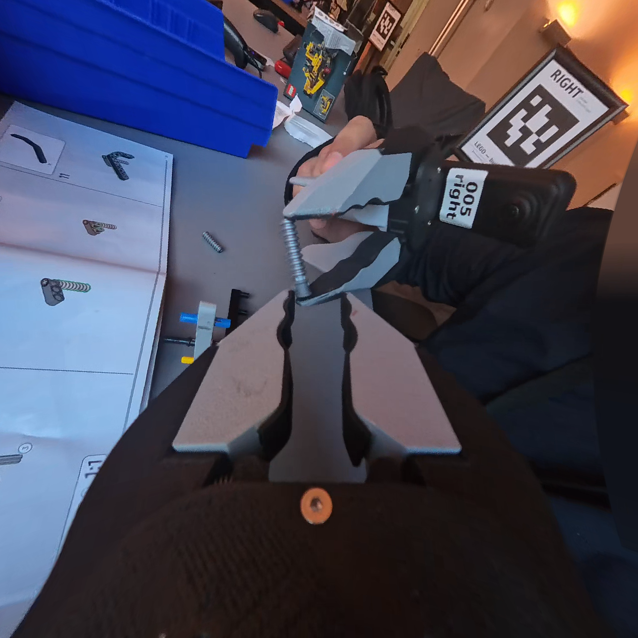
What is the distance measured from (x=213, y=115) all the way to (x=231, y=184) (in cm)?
8.0

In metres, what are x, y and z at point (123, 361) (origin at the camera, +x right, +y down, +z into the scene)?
(-0.117, 0.026, 0.160)

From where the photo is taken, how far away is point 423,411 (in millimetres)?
72

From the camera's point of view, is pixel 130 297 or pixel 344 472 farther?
pixel 344 472

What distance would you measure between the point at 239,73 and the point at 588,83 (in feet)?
3.016

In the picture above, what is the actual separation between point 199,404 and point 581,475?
0.875 ft

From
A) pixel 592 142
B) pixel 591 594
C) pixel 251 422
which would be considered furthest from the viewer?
pixel 592 142

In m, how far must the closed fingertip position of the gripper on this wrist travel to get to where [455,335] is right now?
0.218

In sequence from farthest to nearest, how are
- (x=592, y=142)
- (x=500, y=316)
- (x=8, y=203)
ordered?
(x=592, y=142), (x=500, y=316), (x=8, y=203)

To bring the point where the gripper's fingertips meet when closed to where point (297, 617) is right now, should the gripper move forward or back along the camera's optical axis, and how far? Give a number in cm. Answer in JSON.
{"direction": "back", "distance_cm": 11.4}

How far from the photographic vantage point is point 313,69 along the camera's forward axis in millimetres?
623

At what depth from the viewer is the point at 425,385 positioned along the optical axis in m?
0.079

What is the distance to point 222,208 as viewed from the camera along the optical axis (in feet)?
1.014

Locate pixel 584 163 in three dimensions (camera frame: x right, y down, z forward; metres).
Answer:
(3.659, -2.147, 3.692)

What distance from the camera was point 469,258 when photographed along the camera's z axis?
34.9 cm

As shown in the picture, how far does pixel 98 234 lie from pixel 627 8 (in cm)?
629.6

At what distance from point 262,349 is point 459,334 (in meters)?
0.272

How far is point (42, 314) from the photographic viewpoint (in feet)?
0.484

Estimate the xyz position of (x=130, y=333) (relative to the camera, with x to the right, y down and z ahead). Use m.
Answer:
(-0.118, 0.009, 0.167)

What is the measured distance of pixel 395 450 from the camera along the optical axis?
0.210 ft

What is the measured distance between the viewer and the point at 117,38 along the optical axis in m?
0.240

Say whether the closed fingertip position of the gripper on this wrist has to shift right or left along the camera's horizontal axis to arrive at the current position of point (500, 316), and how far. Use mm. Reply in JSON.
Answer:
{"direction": "right", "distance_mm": 186}

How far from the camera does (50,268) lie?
15.7 cm

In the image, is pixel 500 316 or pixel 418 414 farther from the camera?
pixel 500 316

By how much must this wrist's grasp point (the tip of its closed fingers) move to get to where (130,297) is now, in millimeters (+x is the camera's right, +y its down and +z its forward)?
(-122, 1, 21)

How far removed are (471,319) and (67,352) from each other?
0.345 m

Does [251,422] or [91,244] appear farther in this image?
[91,244]
